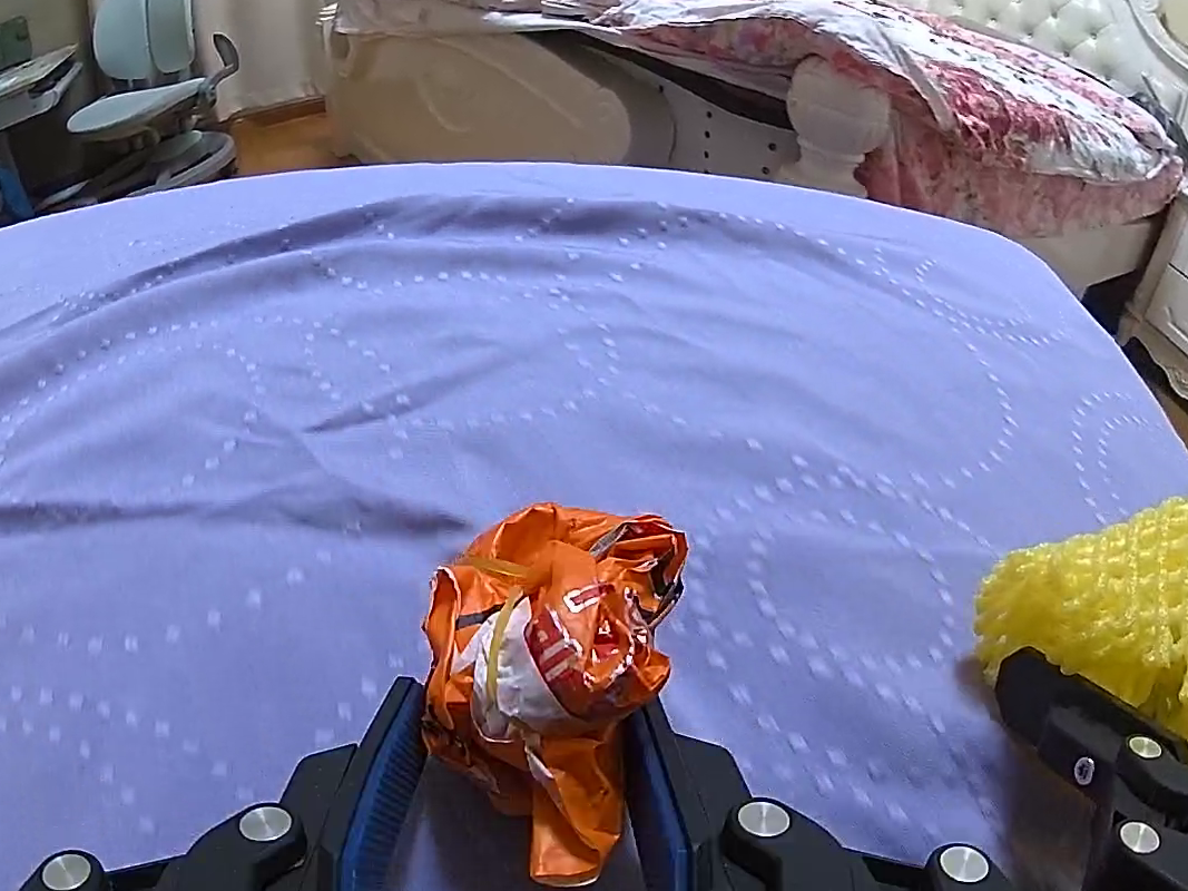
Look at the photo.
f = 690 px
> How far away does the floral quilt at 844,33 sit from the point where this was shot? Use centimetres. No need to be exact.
The floral quilt at 844,33 lies at roughly 37 cm from the camera.
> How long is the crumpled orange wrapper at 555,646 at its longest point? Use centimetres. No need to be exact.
The length of the crumpled orange wrapper at 555,646 is about 5 cm.
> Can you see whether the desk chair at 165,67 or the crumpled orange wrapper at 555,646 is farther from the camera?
Of the desk chair at 165,67 and the crumpled orange wrapper at 555,646, the more remote from the camera is the desk chair.
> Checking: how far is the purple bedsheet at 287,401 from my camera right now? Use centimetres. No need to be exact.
From where the picture was taken, the purple bedsheet at 287,401 is about 20 cm away.
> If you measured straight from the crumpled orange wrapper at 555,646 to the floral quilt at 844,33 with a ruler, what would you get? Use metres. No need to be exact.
A string stretched from the crumpled orange wrapper at 555,646 to the floral quilt at 844,33 would measure 0.54 m.
